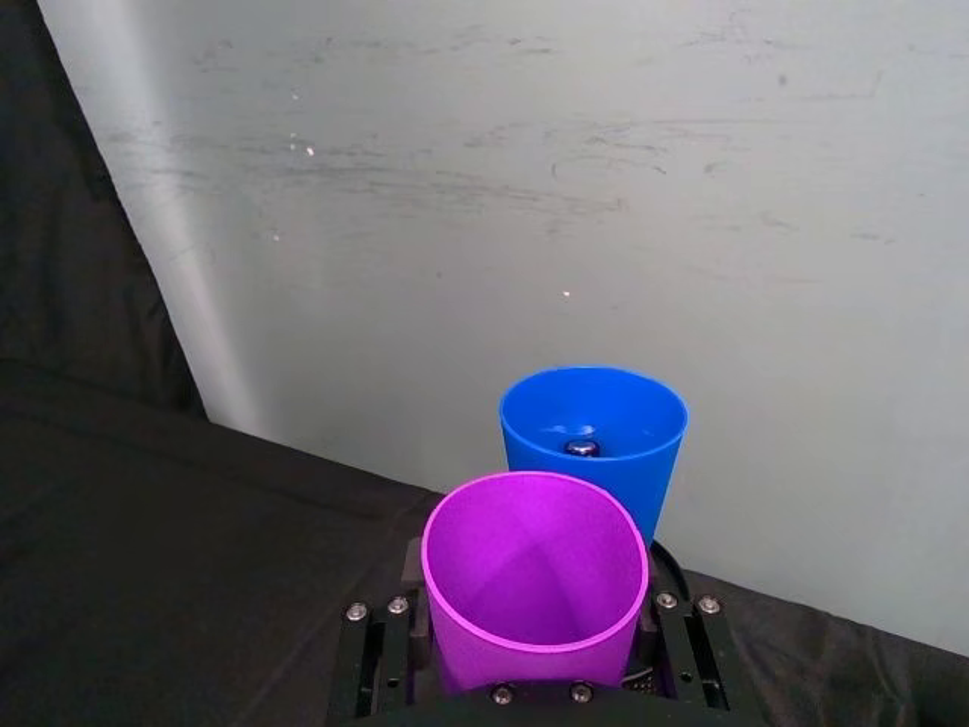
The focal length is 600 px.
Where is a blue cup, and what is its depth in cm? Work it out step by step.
Position in the image: (616, 412)
Edges: (512, 387), (671, 471)
Span in pixels = sqrt((671 - 512)^2 + (471 - 387)^2) = 180 px
Physical span ≈ 6.2 cm
Distance from the camera = focal length * physical span / span in pixels = 600 * 6.2 / 180 = 20.7 cm
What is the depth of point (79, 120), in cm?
70.6
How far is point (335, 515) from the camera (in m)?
0.42
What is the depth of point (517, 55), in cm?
55.6
